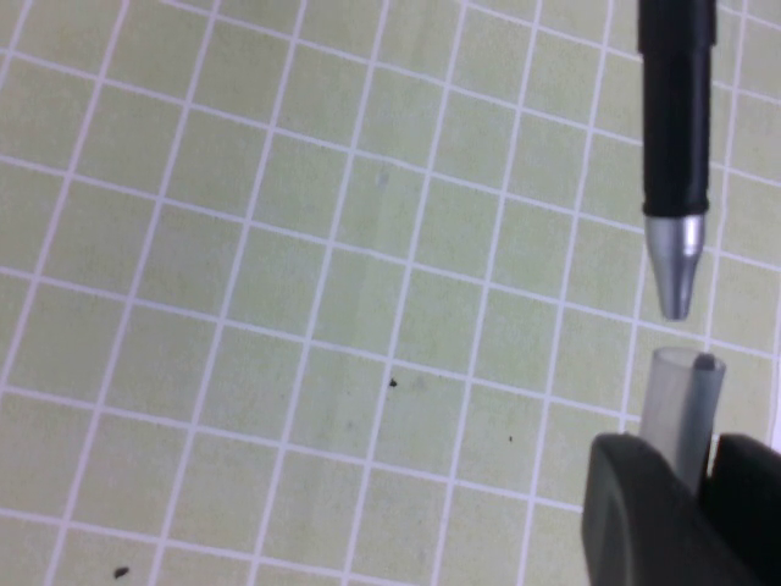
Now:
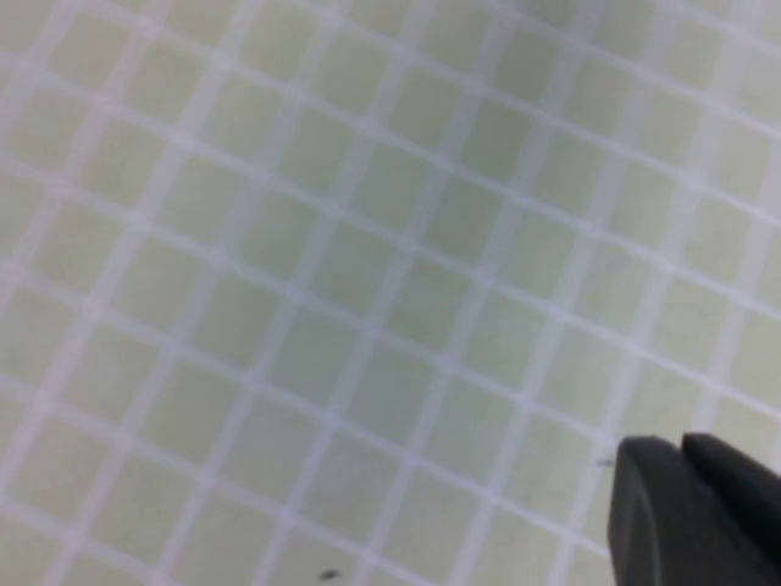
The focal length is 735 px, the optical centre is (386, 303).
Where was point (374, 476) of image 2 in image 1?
[157, 456]
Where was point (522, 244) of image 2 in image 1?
[273, 179]
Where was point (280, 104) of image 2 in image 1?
out of view
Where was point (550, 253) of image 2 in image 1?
[304, 183]
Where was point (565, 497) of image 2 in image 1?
[361, 426]
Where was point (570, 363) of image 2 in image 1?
[344, 291]
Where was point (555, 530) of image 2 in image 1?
[357, 461]
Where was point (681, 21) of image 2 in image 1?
out of view
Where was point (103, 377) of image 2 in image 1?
out of view
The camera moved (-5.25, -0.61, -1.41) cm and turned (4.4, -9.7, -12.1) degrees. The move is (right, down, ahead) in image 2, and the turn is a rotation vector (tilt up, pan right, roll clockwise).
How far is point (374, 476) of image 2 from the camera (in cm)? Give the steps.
In image 1: (157, 456)
Lens distortion: small
Without the rotation = (157, 456) rotated by (-4.4, 9.7, 12.1) degrees = (253, 470)
Disparity in x = 253 - 374 = -121 px
Pixels from centre = 253 - 386 = -133 px
Depth = (focal length * move right - pixels from centre * move ahead) / disparity = (735 * (-5.25) - (-133) * (-1.41)) / (-121) = (-3858.75 - 187.53) / (-121) = -4046.28 / (-121) = 33.4 cm
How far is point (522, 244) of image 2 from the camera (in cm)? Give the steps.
In image 1: (273, 179)
Lens distortion: small
Without the rotation = (273, 179) rotated by (-4.4, 9.7, 12.1) degrees = (420, 229)
Disparity in x = 420 - 522 = -102 px
Pixels from centre = 420 - 386 = 34 px
Depth = (focal length * move right - pixels from centre * move ahead) / disparity = (735 * (-5.25) - 34 * (-1.41)) / (-102) = (-3858.75 - (-47.94)) / (-102) = -3810.81 / (-102) = 37.4 cm
